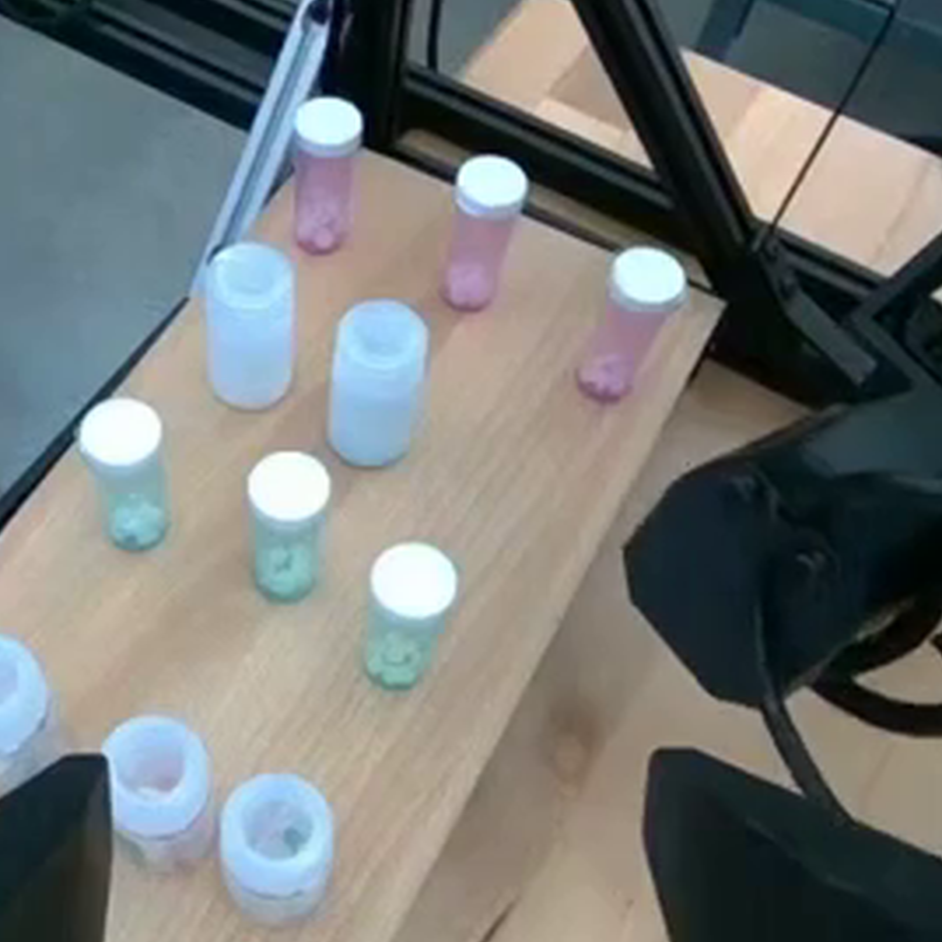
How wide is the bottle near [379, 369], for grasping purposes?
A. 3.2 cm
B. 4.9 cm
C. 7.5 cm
A

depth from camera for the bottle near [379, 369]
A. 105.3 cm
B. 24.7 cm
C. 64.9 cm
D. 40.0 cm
D

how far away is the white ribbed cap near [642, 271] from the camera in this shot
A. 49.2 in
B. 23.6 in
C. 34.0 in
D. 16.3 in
D

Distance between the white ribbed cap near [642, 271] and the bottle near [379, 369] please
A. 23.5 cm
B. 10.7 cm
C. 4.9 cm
B

